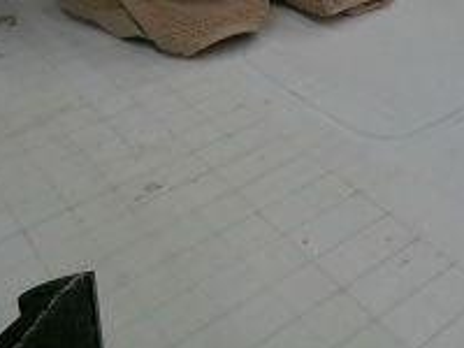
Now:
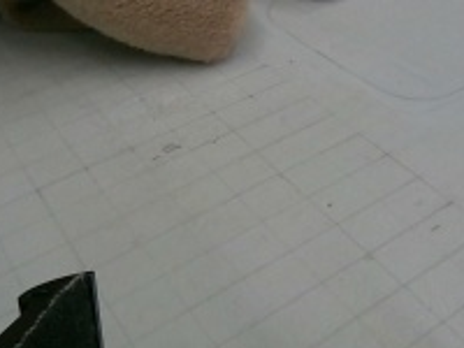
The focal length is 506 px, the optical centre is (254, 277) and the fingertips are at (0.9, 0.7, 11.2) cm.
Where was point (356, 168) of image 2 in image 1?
[329, 205]
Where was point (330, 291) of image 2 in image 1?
[306, 325]
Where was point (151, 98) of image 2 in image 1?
[133, 138]
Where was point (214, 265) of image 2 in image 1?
[195, 302]
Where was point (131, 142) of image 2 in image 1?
[113, 182]
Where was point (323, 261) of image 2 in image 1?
[299, 296]
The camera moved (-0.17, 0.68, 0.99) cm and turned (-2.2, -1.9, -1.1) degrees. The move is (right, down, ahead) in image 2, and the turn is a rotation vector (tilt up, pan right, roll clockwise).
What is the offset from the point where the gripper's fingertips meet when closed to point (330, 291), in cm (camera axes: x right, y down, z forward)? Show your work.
Match in image 1: (306, 325)
Lens distortion: small
Corrected for the turn = (306, 325) rotated by (2.2, 1.9, 1.1) degrees = (322, 307)
Parallax in y = 307 - 291 = 16 px
Pixels from centre = 307 - 277 = 30 px
Depth = (focal length * move down - pixels from centre * move ahead) / parallax = (506 * 0.68 - 30 * 0.99) / 16 = (344.08 - 29.7) / 16 = 314.38 / 16 = 19.6 cm
Right of the camera = (x - centre x) * depth / focal length = (330 - 254) * 19.6 / 506 = 2.9 cm
Down from the camera = (y - centre y) * depth / focal length = (291 - 277) * 19.6 / 506 = 0.5 cm
Offset = (right, down, depth) - fingertips = (2.9, 0.5, 19.6) - (0.9, 0.7, 11.2) = (2.0, -0.2, 8.4) cm
Would closing now pinch that exact spot? no
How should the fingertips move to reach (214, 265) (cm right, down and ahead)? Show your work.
Match in image 1: (195, 302)
Lens distortion: small
Corrected for the turn = (195, 302) rotated by (2.2, 1.9, 1.1) degrees = (212, 282)
Parallax in y = 282 - 265 = 17 px
Pixels from centre = 282 - 277 = 5 px
Depth = (focal length * move down - pixels from centre * move ahead) / parallax = (506 * 0.68 - 5 * 0.99) / 17 = (344.08 - 4.95) / 17 = 339.13 / 17 = 19.9 cm
Right of the camera = (x - centre x) * depth / focal length = (214 - 254) * 19.9 / 506 = -1.6 cm
Down from the camera = (y - centre y) * depth / focal length = (265 - 277) * 19.9 / 506 = -0.5 cm
Offset = (right, down, depth) - fingertips = (-1.6, -0.5, 19.9) - (0.9, 0.7, 11.2) = (-2.5, -1.2, 8.7) cm
Would closing now pinch that exact spot? no
